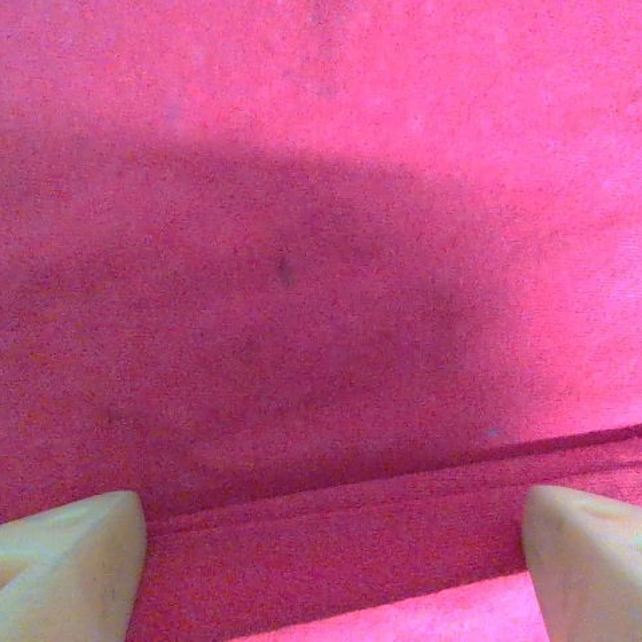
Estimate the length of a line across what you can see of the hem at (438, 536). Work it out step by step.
True size ≈ 2.2 cm
Edge pixels: (428, 473), (447, 587)
Size in pixels = √((447 − 428)² + (587 − 473)²) = 116 px
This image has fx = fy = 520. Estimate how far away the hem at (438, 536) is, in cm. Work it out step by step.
Distance from the camera = focal length × true size / size in pixels = 520 × 2.2 / 116 = 9.9 cm
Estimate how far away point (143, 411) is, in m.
0.09
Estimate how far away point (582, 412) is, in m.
0.11
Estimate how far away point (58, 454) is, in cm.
9.3
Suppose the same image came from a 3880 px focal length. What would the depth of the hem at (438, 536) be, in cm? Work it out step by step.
Distance from the camera = focal length × true size / size in pixels = 3880 × 2.2 / 116 = 73.6 cm
